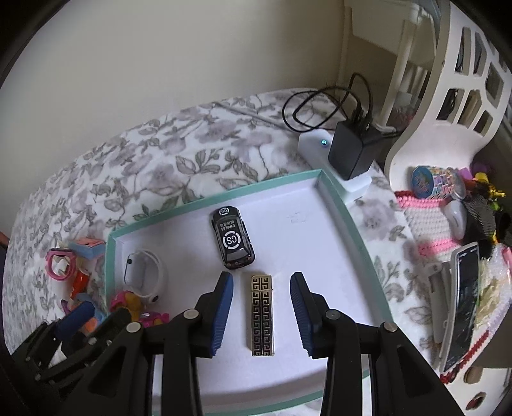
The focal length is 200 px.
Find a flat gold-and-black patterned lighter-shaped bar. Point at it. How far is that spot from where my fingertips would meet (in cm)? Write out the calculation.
Where the fingertips would meet: at (261, 279), depth ≈ 12.9 cm
Flat gold-and-black patterned lighter-shaped bar: at (262, 315), depth ≈ 16.9 cm
Ahead = object depth − fingertip depth = 16.9 − 12.9 = 4.0 cm
Right of the fingertips ≈ 0.2 cm
Down from the fingertips ≈ 4.6 cm
Distance = √(ahead² + right² + down²) = √(4.0² + 0.2² + 4.6²) = 6.1 cm
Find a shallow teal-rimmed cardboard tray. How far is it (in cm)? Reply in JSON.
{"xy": [349, 221], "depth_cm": 19.8}
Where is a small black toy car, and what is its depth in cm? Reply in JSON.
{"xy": [231, 241], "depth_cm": 19.1}
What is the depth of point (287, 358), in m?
0.163
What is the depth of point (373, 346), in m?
0.061
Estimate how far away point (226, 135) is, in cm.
30.6
